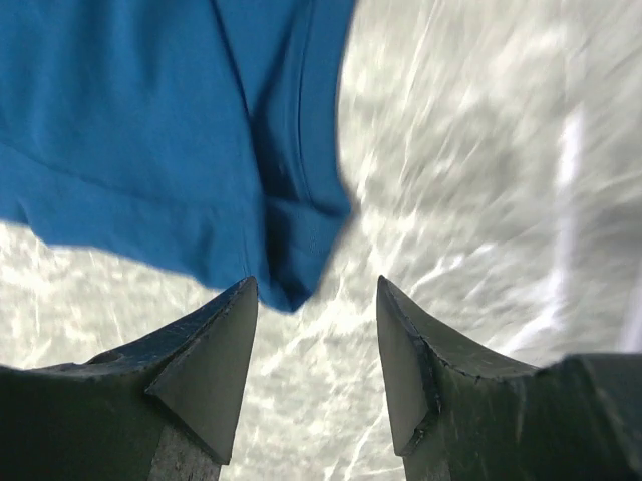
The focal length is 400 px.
**Tell me the distance from the viewpoint to point (264, 335). Report lengths in cm. No need to be exact. Digits only.**
25

**i need the depth for point (599, 211)
Report lengths in cm. No need to be exact. Digits only.**
17

**Tell me by how much point (42, 301) is farther from the camera than point (358, 249). Report lengths in cm. No need to be exact. Digits only.**
11

**distance camera point (400, 336)
Report lengths in cm. No need to be exact. Digits only.**
10

**What's the camera depth reading for point (257, 363)? Report lengths in cm. No need to be exact. Digits only.**
26

**From the viewpoint of this shot, is point (595, 34) under 6 centimetres away? (Y/N)**
N

**Give the 3D distance separating point (42, 301) and point (257, 363). Report lengths in cm. No need to be exact. Digits only.**
20

